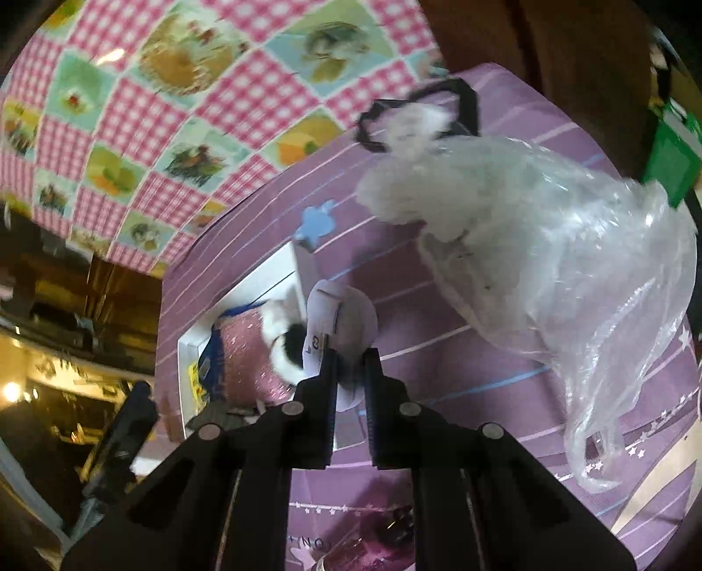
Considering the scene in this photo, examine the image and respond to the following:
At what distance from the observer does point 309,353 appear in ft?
0.446

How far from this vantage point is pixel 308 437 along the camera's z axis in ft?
0.235

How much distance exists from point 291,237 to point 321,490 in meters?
0.285

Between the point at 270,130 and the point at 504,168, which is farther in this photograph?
the point at 270,130

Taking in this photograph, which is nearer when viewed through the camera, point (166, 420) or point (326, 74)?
point (326, 74)

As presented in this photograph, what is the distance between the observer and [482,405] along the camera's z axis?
156mm

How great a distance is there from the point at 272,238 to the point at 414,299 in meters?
0.223

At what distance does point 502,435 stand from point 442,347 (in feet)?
0.413

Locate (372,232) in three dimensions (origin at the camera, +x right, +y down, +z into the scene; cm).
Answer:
(2.4, -5.5, 25.4)

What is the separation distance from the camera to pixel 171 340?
480 mm

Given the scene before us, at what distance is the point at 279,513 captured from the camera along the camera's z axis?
0.043m

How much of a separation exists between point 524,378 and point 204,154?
1.503ft

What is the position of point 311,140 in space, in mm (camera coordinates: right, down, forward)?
(-54, -220, 353)

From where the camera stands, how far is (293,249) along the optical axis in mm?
258

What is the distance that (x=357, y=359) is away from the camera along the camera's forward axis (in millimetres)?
117

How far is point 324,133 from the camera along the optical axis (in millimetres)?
345

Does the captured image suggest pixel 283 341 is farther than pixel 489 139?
Yes

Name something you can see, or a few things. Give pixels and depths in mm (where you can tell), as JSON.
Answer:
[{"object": "crumpled clear plastic bag", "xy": [570, 264]}, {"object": "black strap", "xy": [438, 101], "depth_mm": 251}, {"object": "desk", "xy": [460, 365], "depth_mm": 173}]
